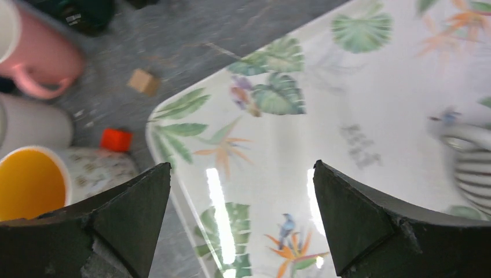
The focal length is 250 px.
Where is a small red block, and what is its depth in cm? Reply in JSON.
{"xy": [116, 138], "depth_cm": 32.2}
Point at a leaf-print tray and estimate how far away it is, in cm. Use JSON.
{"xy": [347, 95], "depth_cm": 30.2}
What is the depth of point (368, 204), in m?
0.084
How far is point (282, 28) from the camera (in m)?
0.326
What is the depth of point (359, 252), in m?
0.091
